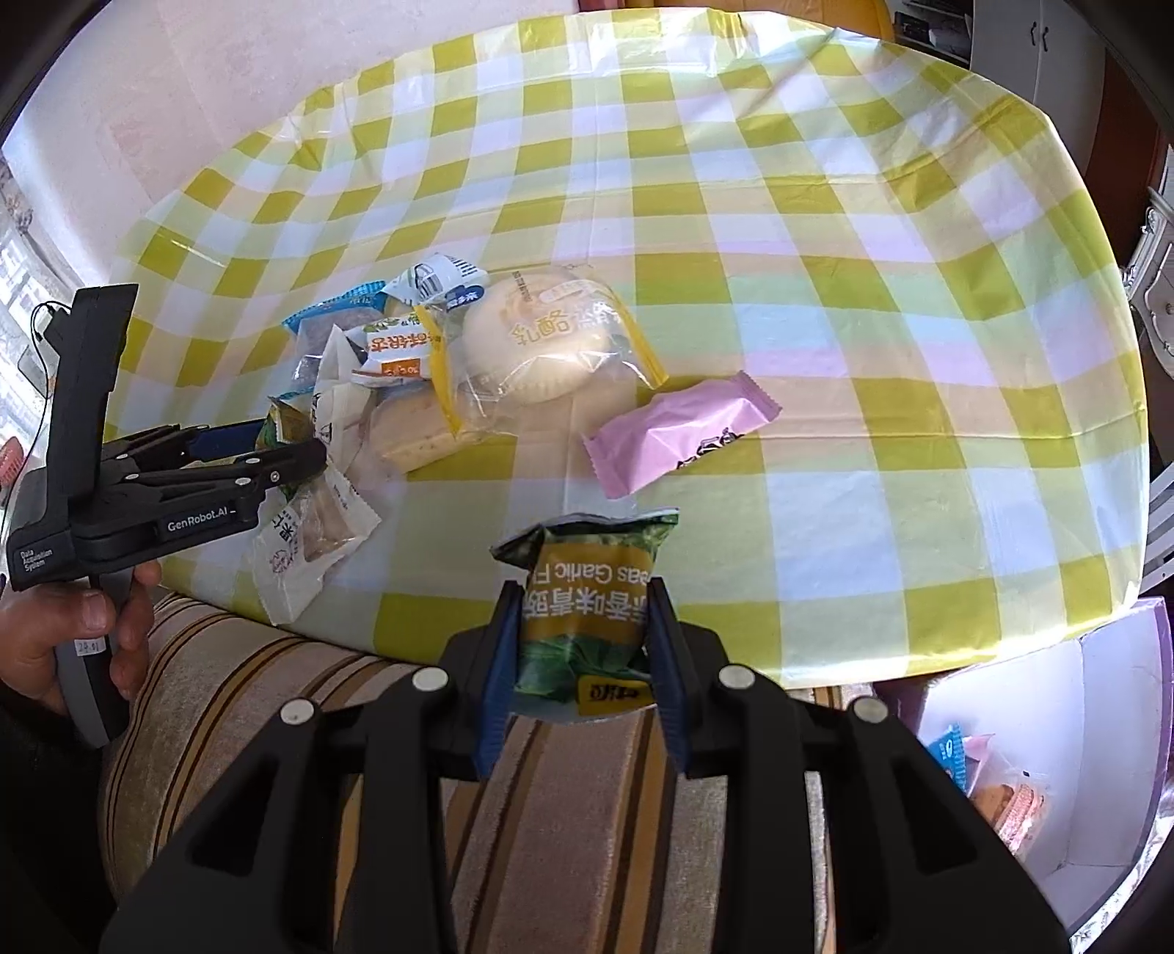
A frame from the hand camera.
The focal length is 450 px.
**Question:** Give your best guess for how wide the pink packet at (666, 435) is. (in centimeters) Tell me briefly.
**Answer:** Measured across, the pink packet at (666, 435) comes to 3.1 cm.

**Question:** What's the as-the-crow-flies distance from the pink packet at (666, 435) to the white packet at (328, 521)? (in centimeters) Answer in a sentence.
**Answer:** The vector from the pink packet at (666, 435) to the white packet at (328, 521) has a length of 15.9 cm.

